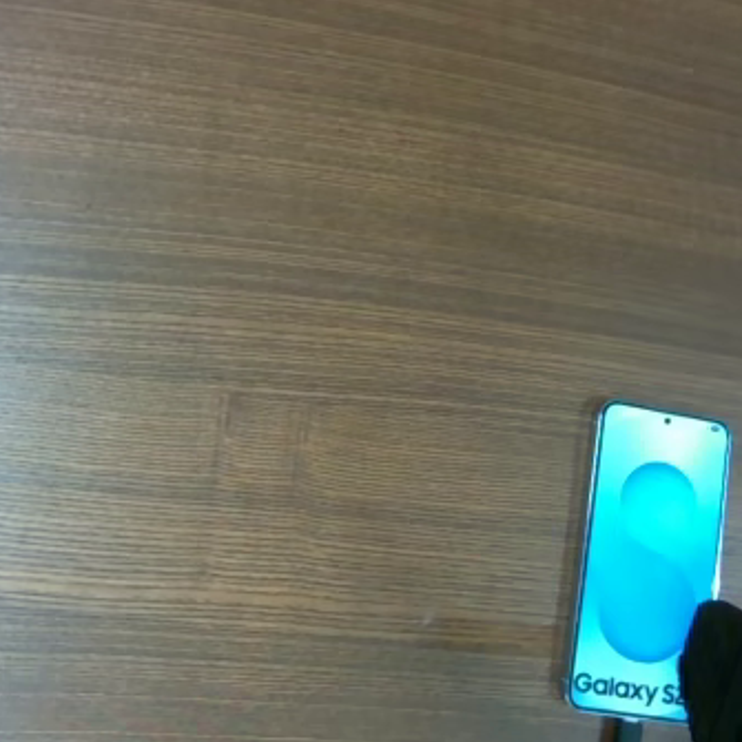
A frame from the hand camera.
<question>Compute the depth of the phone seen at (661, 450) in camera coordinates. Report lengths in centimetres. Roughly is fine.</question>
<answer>about 35 centimetres</answer>
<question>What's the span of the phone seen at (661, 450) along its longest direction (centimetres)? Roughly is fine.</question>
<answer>about 15 centimetres</answer>
